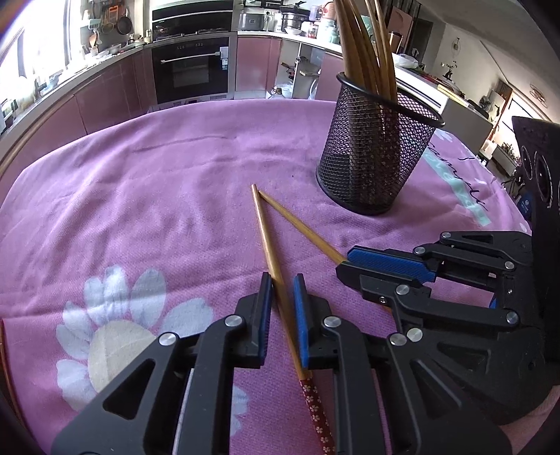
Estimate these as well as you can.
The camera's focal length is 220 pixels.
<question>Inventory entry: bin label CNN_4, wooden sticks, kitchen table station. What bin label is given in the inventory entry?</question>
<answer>CNN_4</answer>
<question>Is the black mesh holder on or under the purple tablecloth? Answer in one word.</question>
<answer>On</answer>
<question>Tell me the depth offset from the spot at pixel (219, 272) to the pink flowered cloth located at (157, 195). Roughly is fine.</question>
<answer>0.03m.</answer>
<question>Is the spot at pixel (433, 251) more than 0.2m from where the picture was taken? True or false?</question>
<answer>False.</answer>
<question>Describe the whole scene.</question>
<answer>A black gripper reaches over a table covered with a purple cloth that has a large pale flower on it. Thin wooden sticks lie on the cloth, and a black mesh holder with more sticks in it stands near the far edge. Behind the table is a kitchen with counters, cabinets and a built-in oven.</answer>
<question>Give me the range from the camera to the oven located at (191, 68). Roughly is fine.</question>
<answer>1.50m.</answer>
